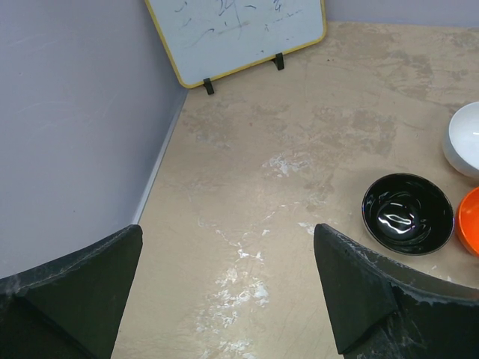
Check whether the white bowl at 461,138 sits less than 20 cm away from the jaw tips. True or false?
false

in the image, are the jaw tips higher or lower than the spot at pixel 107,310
higher

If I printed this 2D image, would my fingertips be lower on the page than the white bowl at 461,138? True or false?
true

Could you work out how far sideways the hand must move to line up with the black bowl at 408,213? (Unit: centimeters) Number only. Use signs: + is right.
24.6

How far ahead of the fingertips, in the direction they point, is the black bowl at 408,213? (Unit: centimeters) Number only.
16.3

